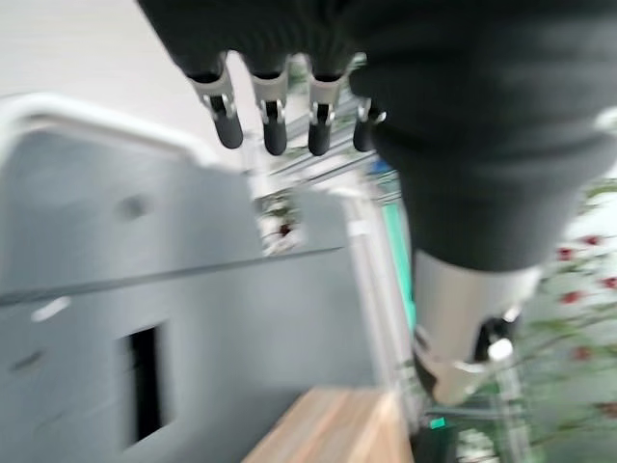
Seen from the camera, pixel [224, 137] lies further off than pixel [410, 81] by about 9.6 cm.
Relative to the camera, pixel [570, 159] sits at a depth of 5.6 cm.
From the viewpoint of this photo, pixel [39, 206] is 27.2 cm away.
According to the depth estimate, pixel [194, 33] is 7.1 cm from the camera.
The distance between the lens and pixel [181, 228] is 40.0 cm.
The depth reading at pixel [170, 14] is 6.7 cm.
